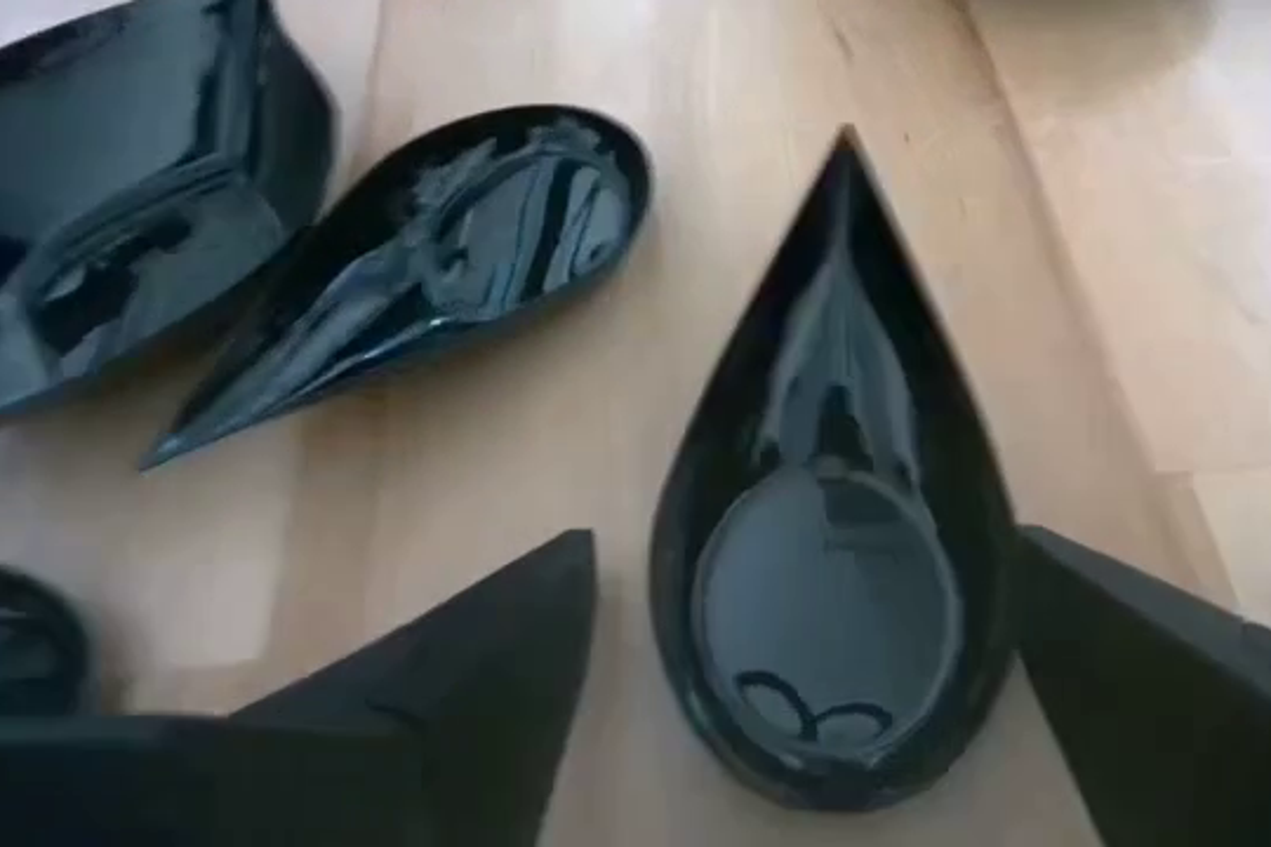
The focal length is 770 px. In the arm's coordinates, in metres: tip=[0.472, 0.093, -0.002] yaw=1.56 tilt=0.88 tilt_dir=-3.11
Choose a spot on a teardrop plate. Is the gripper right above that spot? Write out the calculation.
Teardrop plate: at (839, 518)
Spot straight below the gripper: (809, 558)
Error right in the image: about 0.004 m
Error up in the image: about 0.001 m
Image right, in the arm's axes = (cos(yaw), sin(yaw)) = (cos(1.56), sin(1.56)) = (0.011, 1.000)
Image up, in the arm's axes = (-sin(yaw), cos(yaw)) = (-1.000, 0.011)
Move = error right * image right + error up * image up = 0.004 * (0.011, 1.000) + 0.001 * (-1.000, 0.011) = (-0.001, 0.004) m
Target = tip + move = (0.472, 0.093) + (-0.001, 0.004) = (0.471, 0.097) m
Length of the move = sqrt((-0.001)^2 + 0.004^2) = 0.004 m
Lined up (within 0.02 m)? 0.004 < 0.02, so yes
